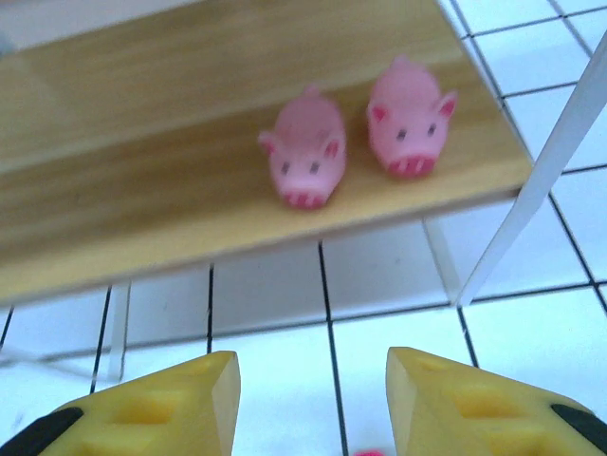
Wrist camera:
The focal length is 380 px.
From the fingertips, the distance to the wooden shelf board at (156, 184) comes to 127 mm.
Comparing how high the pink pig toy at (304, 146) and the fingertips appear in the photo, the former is higher.
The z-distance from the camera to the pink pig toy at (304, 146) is 142 mm.
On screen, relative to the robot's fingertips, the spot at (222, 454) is lower.
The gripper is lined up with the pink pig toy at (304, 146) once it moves 2 mm to the left and 38 mm up.
